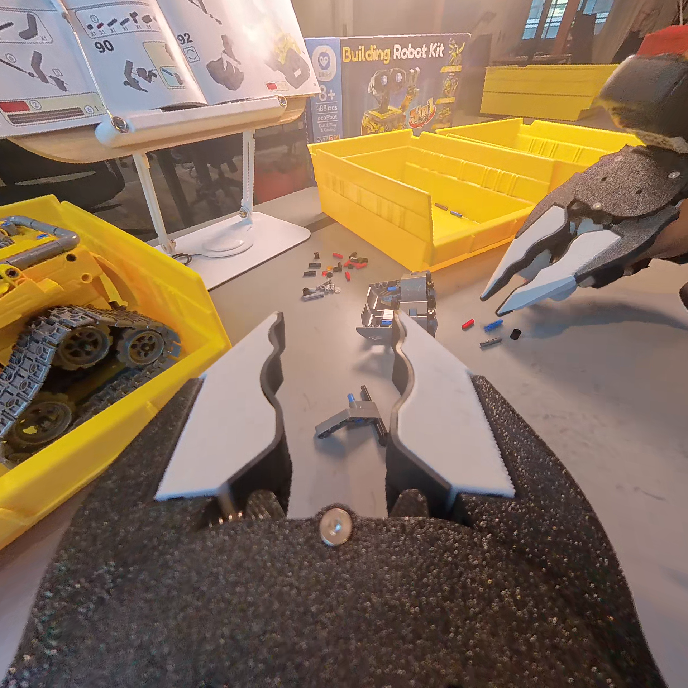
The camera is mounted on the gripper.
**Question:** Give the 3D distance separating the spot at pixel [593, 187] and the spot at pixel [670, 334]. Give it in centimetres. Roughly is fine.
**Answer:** That's roughly 17 cm.

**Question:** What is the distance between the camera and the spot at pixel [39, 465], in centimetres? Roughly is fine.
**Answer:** Close to 15 cm.

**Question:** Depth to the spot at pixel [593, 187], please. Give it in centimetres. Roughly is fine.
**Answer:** About 25 cm.

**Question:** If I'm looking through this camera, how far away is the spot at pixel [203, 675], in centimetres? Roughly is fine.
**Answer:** Its depth is about 4 cm.

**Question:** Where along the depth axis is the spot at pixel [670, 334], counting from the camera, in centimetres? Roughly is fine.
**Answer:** The spot at pixel [670, 334] sits about 28 cm away.

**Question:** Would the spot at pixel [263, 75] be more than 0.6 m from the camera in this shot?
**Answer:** No

